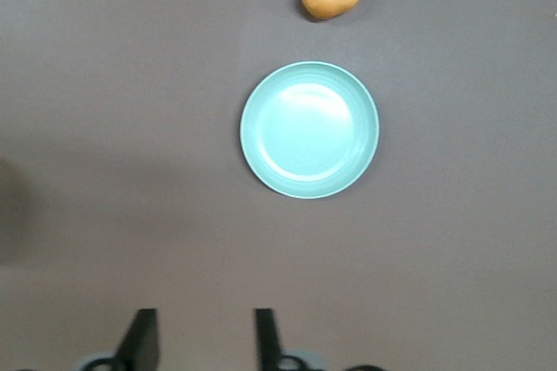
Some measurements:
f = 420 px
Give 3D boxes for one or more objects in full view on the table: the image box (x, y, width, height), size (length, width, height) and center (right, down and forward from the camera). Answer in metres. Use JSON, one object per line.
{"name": "turquoise plate", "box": [240, 62, 140, 137], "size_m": [0.194, 0.194, 0.021], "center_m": [0.044, -0.080, 0.622]}

